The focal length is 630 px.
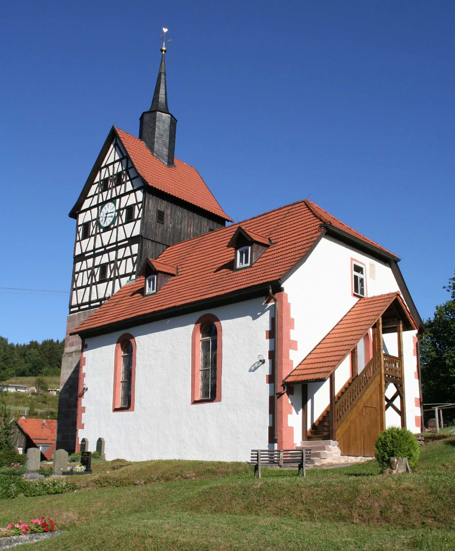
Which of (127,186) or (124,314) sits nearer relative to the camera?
(124,314)

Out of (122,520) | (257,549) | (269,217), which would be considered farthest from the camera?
(269,217)

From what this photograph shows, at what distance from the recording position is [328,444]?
16938mm

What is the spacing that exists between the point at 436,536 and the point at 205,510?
4.49 meters

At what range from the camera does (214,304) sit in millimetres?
20172

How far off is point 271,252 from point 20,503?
414 inches

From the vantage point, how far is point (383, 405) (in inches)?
731

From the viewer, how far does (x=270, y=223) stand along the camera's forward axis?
22.7 m

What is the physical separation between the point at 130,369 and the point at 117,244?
7.63 metres

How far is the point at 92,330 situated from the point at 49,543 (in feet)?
48.0

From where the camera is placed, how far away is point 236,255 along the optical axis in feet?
69.2

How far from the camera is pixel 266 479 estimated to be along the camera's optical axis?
42.5 ft

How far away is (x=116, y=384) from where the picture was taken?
23688 millimetres

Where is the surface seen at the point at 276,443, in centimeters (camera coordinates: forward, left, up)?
(1714, -134, -454)

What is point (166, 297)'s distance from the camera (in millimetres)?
22656

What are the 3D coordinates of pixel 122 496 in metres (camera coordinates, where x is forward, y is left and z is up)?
(13.63, 2.26, -4.76)

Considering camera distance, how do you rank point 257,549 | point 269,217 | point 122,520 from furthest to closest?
point 269,217, point 122,520, point 257,549

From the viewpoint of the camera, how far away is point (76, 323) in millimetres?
29750

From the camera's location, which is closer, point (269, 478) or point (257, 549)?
point (257, 549)

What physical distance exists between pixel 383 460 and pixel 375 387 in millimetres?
5580

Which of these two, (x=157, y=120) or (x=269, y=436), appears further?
(x=157, y=120)

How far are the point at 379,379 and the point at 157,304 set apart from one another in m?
8.29

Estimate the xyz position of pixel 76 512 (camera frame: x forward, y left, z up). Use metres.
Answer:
(12.77, 3.05, -4.77)
